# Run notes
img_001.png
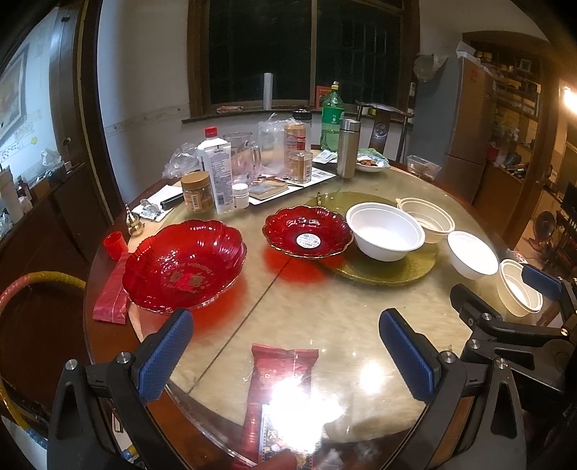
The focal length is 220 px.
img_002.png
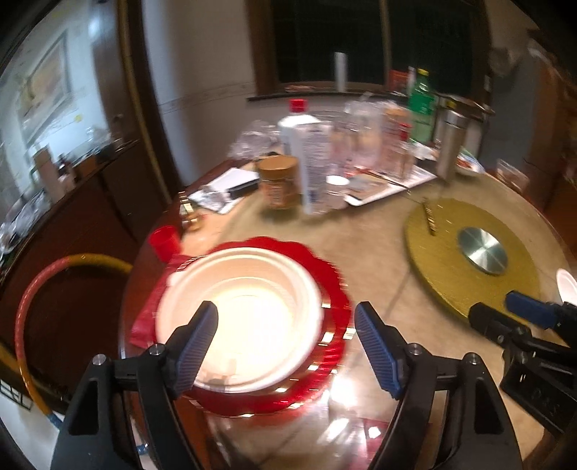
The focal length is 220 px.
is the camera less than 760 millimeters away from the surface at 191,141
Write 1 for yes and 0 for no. 0
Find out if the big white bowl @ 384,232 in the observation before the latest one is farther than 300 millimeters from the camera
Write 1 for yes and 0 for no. 1
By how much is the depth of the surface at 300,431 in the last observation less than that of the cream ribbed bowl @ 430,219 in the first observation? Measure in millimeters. 303 millimeters
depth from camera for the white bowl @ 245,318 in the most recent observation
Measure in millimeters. around 204 millimeters
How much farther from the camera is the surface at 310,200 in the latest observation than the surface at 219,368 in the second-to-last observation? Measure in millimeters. 111 millimeters
